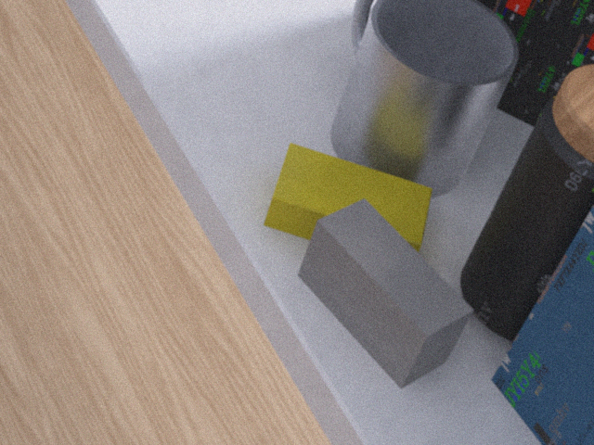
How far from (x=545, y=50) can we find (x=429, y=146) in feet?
0.37

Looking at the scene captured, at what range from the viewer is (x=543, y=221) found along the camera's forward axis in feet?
1.94

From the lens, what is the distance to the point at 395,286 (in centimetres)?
60.3

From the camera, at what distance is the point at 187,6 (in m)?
0.78

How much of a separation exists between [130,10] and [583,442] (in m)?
0.37

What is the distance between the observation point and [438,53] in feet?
2.40

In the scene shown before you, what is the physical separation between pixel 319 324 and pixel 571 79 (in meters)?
0.17

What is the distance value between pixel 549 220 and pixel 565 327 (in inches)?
1.99

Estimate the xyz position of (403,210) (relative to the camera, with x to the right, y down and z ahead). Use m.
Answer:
(0.056, -0.006, 0.668)

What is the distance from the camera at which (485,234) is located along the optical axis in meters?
0.64

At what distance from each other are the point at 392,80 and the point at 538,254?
0.404 ft

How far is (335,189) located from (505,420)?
0.15 m

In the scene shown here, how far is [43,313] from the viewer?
1622 millimetres

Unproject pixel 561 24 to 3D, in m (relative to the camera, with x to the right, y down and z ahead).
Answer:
(0.151, -0.113, 0.726)

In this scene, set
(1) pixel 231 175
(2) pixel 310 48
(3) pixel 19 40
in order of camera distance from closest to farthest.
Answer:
1. (1) pixel 231 175
2. (2) pixel 310 48
3. (3) pixel 19 40

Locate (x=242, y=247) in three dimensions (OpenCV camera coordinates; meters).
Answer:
(-0.028, 0.013, 0.658)

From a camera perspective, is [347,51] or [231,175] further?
[347,51]

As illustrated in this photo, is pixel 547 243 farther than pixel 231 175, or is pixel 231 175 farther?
pixel 231 175

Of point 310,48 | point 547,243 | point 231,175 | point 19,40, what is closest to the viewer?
point 547,243

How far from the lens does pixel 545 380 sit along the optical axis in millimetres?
599

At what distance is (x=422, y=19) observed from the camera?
71.6cm

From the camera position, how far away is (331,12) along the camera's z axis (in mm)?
808
